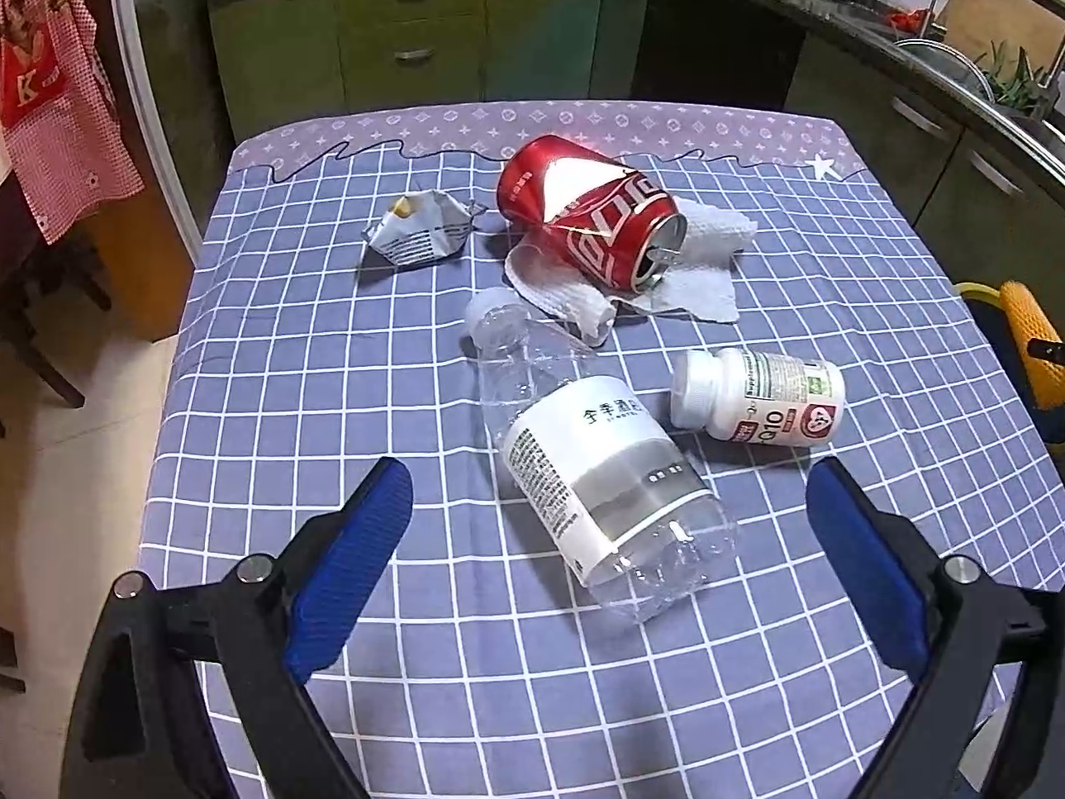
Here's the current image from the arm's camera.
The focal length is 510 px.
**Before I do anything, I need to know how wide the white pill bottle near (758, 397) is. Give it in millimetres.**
Approximately 45 mm.

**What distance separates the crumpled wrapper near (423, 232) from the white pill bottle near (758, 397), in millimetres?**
About 226 mm apart.

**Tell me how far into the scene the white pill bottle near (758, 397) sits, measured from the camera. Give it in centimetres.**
23.2 cm, roughly.

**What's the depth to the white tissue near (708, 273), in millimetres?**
345 mm, roughly.

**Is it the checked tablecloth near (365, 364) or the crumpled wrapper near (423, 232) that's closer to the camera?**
The checked tablecloth, by the look of it.

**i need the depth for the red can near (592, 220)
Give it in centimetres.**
28.2 cm, roughly.

